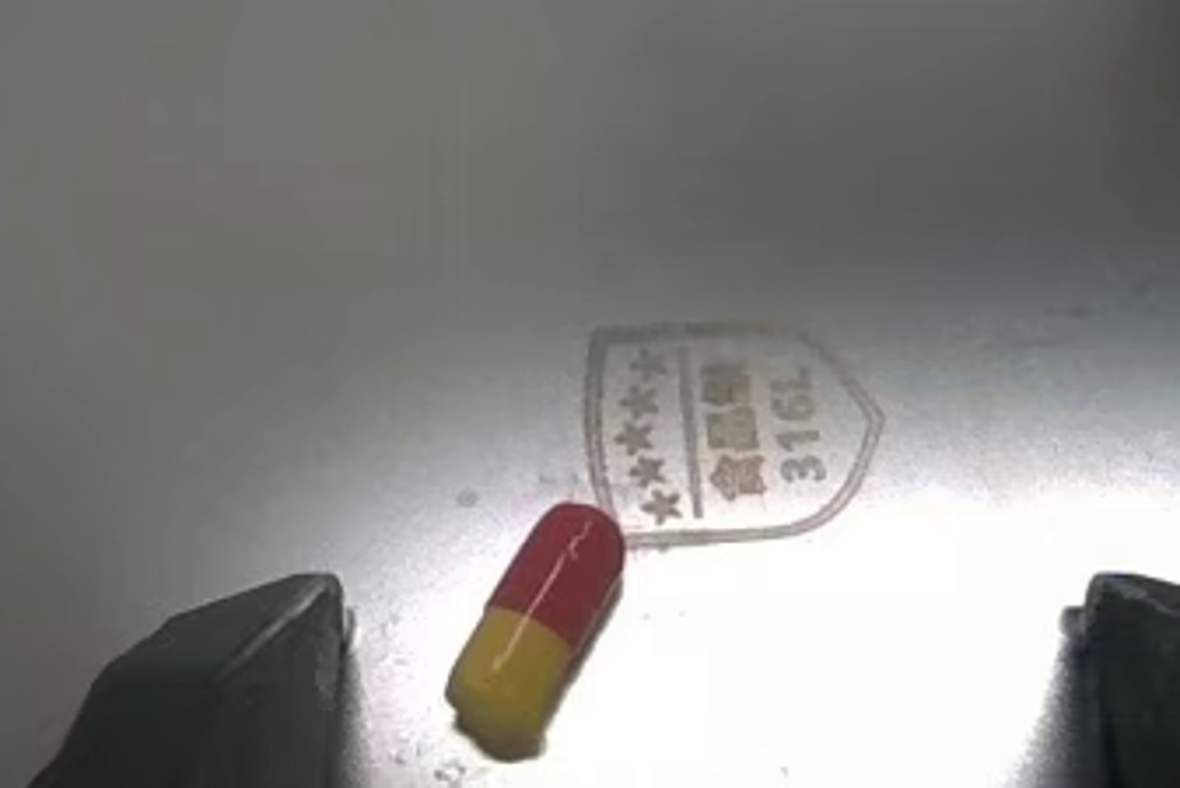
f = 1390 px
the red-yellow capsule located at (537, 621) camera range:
4in.
